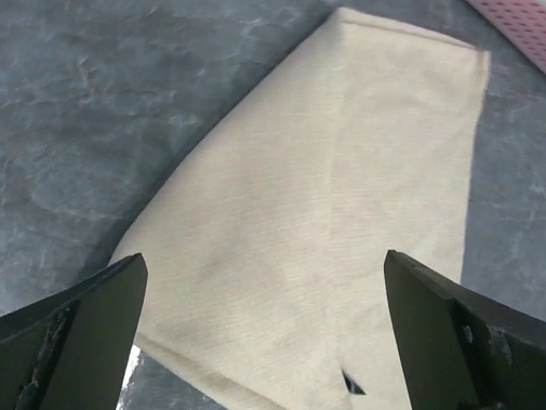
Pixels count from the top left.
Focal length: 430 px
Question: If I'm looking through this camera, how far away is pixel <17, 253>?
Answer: About 209 millimetres.

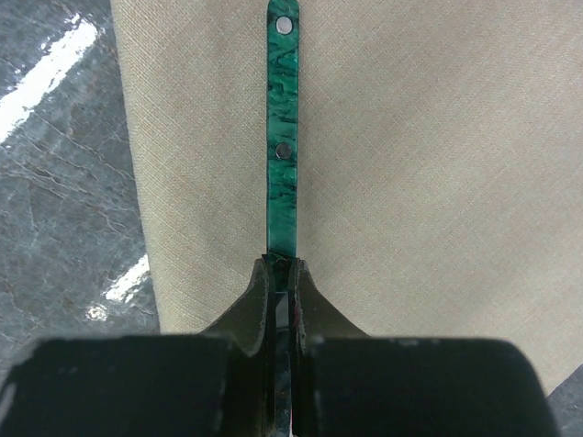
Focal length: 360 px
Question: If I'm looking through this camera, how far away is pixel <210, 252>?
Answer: About 163 millimetres.

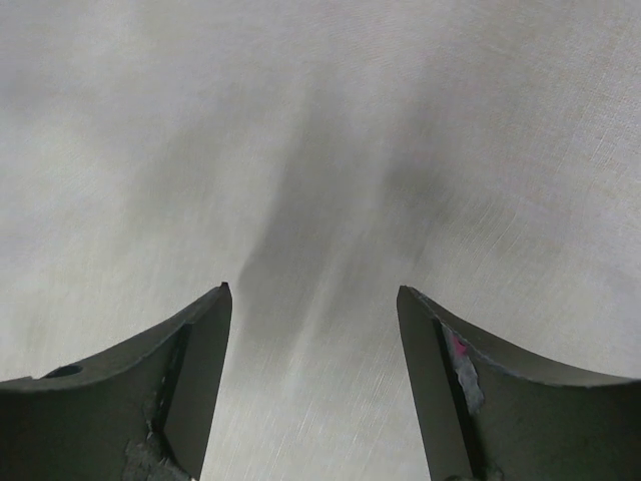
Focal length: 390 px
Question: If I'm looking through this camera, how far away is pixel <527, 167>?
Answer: About 154 millimetres.

